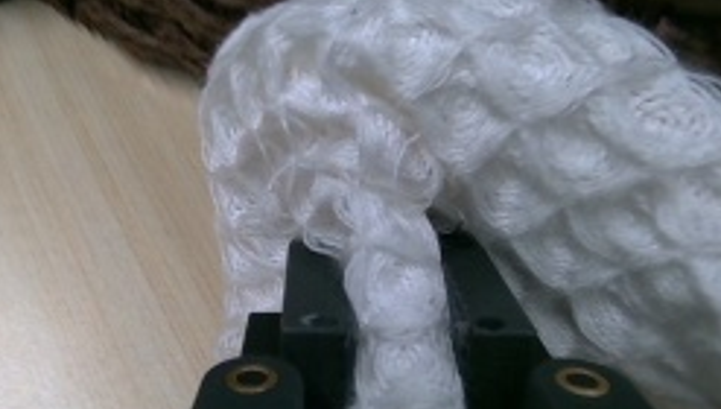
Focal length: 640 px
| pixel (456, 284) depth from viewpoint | 8.5 centimetres |
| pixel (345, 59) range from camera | 8.4 centimetres |
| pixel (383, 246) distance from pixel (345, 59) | 2.5 centimetres |
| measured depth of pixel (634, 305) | 8.5 centimetres |
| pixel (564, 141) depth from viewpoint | 8.1 centimetres |
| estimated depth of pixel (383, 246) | 8.6 centimetres |
